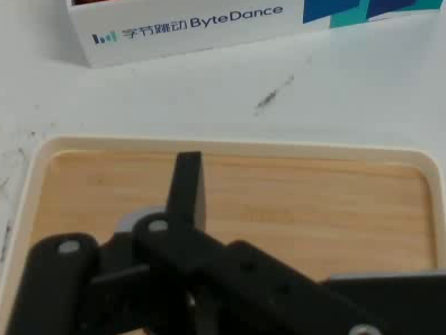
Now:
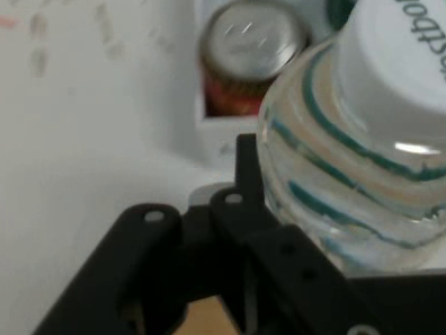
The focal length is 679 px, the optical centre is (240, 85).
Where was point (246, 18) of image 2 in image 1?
out of view
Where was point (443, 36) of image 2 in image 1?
out of view
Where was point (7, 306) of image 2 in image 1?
out of view
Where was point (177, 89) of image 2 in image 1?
[60, 13]
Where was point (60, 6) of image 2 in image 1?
out of view
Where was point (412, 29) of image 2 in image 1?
out of view
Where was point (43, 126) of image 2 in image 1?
out of view
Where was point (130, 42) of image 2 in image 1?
out of view
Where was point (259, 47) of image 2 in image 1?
out of view
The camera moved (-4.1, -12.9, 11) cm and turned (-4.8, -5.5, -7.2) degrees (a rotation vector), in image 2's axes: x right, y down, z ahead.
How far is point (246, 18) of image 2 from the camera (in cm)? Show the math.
In image 1: out of view, so can't triangulate
Depth ~ 36.5 cm
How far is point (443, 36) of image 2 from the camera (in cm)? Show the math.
In image 1: out of view, so can't triangulate
Depth ~ 13.1 cm
